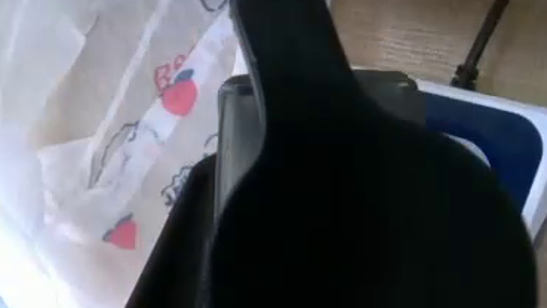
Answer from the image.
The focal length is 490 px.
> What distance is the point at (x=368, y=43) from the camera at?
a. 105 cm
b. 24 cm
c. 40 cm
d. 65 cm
b
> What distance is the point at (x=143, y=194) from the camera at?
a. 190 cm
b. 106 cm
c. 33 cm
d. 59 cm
c
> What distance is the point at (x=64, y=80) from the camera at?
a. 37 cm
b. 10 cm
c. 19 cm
a
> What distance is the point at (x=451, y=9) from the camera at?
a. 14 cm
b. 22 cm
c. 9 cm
b
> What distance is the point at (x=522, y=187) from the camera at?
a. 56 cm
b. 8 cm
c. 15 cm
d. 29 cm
c
